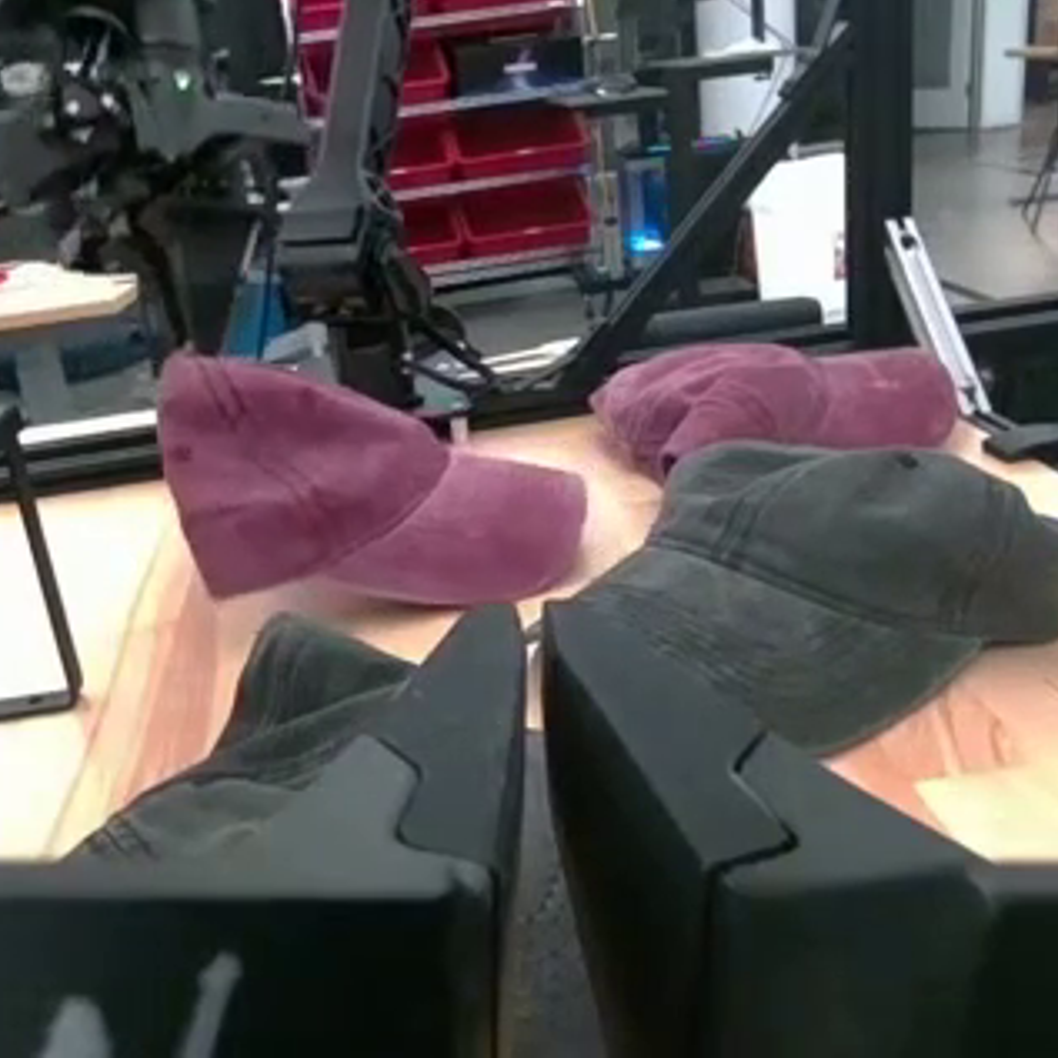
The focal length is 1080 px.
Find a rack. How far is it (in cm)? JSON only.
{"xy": [569, 18], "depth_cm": 373.1}
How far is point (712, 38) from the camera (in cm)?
422.3
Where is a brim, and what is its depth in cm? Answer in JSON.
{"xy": [478, 552], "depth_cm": 52.9}
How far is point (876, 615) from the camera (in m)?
0.414
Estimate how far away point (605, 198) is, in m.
4.030
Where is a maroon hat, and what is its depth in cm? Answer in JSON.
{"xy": [322, 488], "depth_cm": 51.7}
